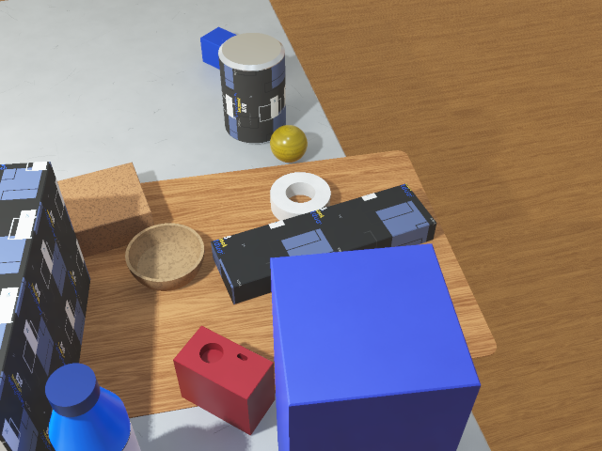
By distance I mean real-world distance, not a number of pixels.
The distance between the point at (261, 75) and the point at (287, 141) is 7.7 cm.
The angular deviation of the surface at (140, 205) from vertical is 90 deg.
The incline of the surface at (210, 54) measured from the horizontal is 90 deg.
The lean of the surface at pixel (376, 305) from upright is 90 deg.
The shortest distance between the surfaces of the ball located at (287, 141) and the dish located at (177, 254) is 14.4 cm.
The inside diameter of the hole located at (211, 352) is 1.9 cm.
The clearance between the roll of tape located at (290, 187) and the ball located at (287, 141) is 2.5 cm.
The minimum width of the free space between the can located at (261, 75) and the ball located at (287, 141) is 1.3 cm.
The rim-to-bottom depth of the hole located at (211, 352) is 1.0 cm.
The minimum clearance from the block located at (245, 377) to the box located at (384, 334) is 2.2 cm.
